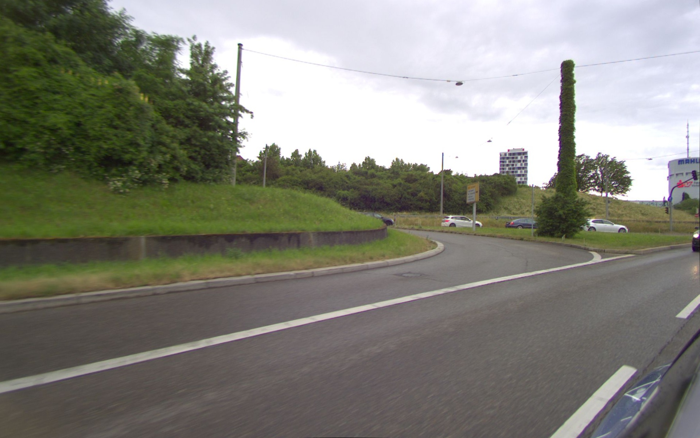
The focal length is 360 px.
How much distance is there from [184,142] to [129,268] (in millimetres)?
7787

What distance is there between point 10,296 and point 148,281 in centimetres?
194

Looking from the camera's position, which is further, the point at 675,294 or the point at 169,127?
the point at 169,127

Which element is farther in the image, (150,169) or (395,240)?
(395,240)

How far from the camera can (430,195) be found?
62197 millimetres

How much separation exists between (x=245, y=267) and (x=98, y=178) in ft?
21.3

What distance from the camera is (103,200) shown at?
1037cm

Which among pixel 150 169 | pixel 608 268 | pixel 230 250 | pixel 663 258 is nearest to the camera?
pixel 230 250

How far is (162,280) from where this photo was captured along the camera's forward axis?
7.05 metres

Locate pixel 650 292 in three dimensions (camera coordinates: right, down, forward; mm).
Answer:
(6121, 1491, 7245)

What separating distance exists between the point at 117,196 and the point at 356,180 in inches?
2236

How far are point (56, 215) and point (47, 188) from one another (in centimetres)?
147

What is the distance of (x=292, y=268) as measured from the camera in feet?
29.6

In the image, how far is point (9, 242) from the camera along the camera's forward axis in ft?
23.4

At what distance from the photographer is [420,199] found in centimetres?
6334

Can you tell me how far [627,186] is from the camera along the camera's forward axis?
75.4 m

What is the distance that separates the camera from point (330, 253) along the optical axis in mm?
10590

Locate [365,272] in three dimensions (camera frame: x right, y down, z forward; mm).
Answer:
(529, 1460, 9543)

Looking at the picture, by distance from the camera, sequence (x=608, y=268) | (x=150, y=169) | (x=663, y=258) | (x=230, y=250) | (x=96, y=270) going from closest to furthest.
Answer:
(x=96, y=270), (x=230, y=250), (x=608, y=268), (x=150, y=169), (x=663, y=258)

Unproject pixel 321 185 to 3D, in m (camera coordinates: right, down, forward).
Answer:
(-4.34, -5.04, 64.38)

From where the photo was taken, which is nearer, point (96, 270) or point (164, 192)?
point (96, 270)

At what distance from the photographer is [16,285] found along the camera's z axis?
18.9 feet

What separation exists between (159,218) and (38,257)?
3.33 metres
